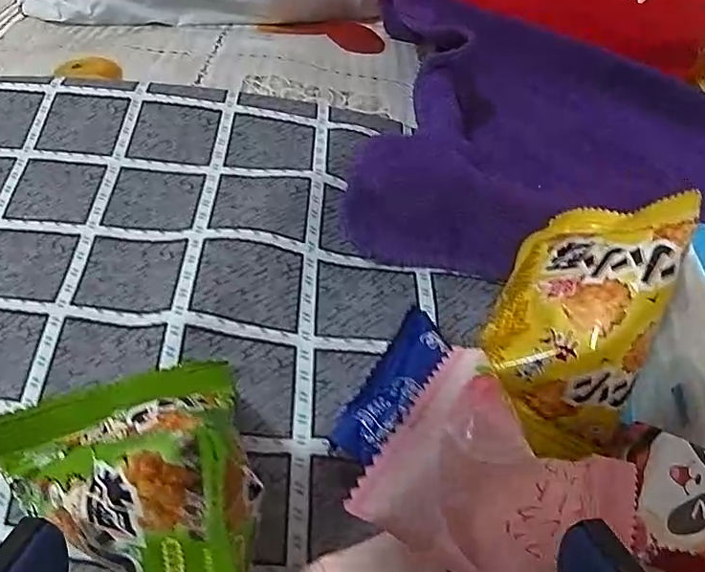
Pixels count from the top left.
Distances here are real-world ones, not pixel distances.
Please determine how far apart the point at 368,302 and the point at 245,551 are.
About 110 mm apart.

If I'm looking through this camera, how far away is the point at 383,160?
Its depth is about 211 mm.

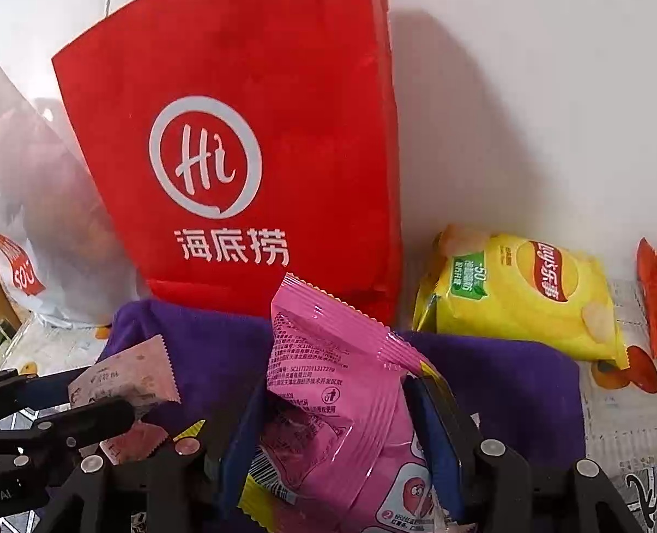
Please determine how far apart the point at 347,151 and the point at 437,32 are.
About 153 mm apart.

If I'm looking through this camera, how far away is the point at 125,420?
Its depth is about 126 mm.

